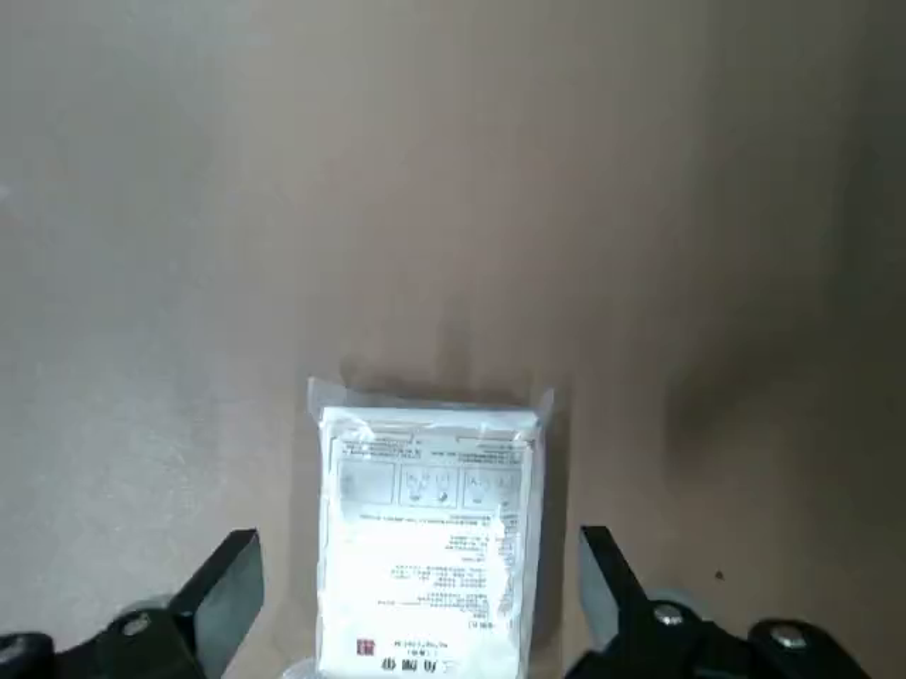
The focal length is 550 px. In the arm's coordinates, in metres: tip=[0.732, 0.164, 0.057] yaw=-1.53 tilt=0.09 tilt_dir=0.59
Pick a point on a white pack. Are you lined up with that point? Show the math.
White pack: pixel (432, 487)
Going straight down, the gripper lands at: (433, 501)
Gap right in the picture ~ -0.001 m
Gap up in the picture ~ 0.004 m
Picture right, in the arm's axes = (cos(yaw), sin(yaw)) = (cos(-1.53), sin(-1.53)) = (0.041, -0.999)
Picture up, in the arm's axes = (-sin(yaw), cos(yaw)) = (0.999, 0.041)
Move = gap right * picture right + gap up * picture up = -0.001 * (0.041, -0.999) + 0.004 * (0.999, 0.041) = (0.004, 0.001) m
New position = tip + move = (0.732, 0.164) + (0.004, 0.001) = (0.736, 0.165) m
Length of the move = sqrt(0.004**2 + 0.001**2) = 0.004 m
Lined up (within 0.02 m)? 0.004 < 0.02, so yes
